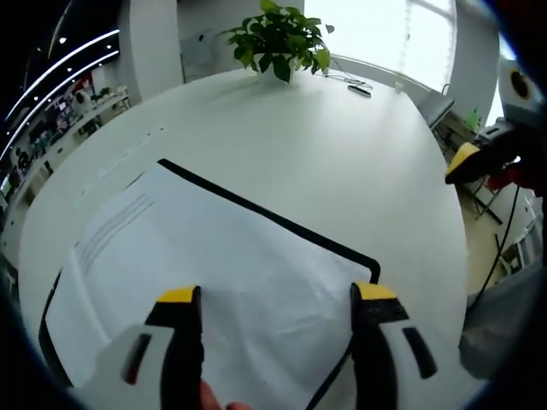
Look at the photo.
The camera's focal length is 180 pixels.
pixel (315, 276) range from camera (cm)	12
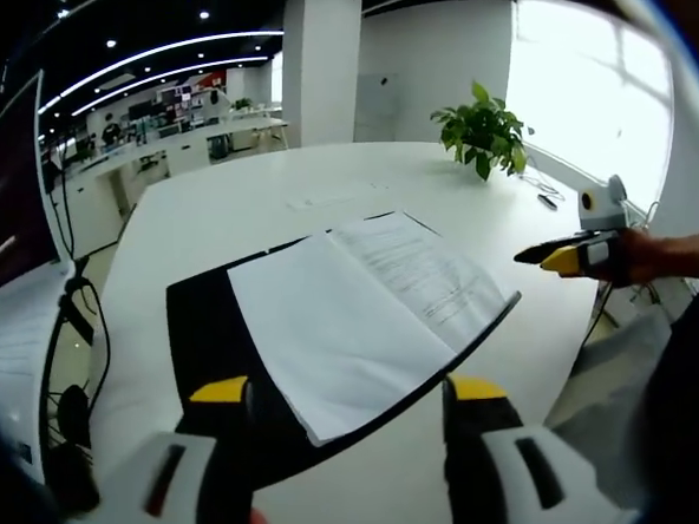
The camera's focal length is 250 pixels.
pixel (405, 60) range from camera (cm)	232
